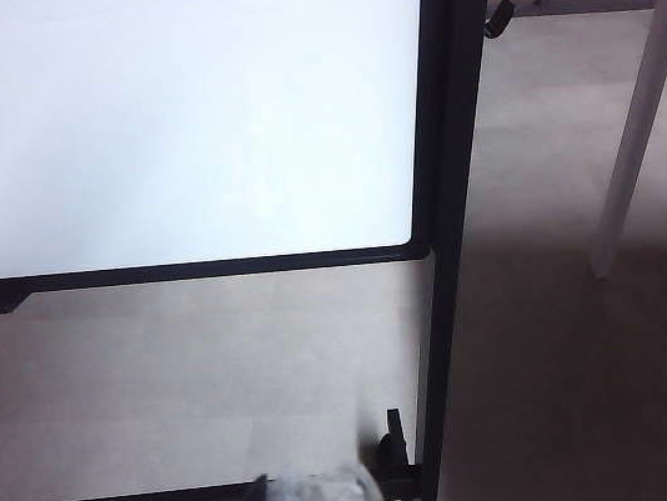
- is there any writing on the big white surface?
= No, it looks blank.
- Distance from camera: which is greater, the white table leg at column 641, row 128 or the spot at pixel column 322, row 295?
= spot at pixel column 322, row 295
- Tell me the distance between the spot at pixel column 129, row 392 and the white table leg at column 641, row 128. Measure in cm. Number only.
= 123.4
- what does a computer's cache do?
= It keeps recently or often used data close by so it can be accessed faster.
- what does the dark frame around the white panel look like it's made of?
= It looks like painted metal, though it could be plastic.
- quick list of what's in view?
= whiteboard-like panel, dark frame, caster, pale leg, floor
